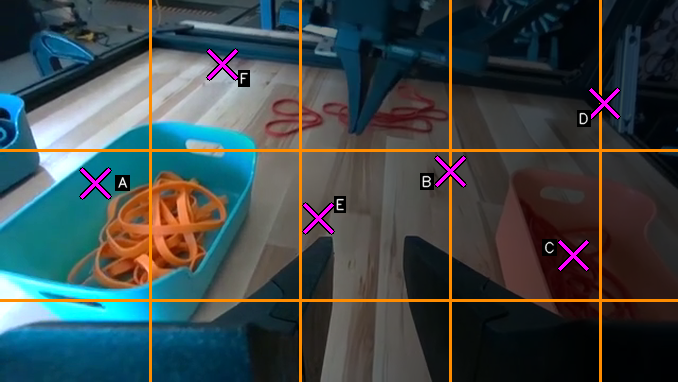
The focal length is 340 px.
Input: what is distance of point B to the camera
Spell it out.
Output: thirty-six centimetres
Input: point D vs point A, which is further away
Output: point D
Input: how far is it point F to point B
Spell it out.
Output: forty centimetres
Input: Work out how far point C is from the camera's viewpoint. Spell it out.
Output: twenty-six centimetres
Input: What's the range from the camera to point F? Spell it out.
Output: fifty-five centimetres
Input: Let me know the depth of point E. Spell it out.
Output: twenty-nine centimetres
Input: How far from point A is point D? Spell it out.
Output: sixty-six centimetres
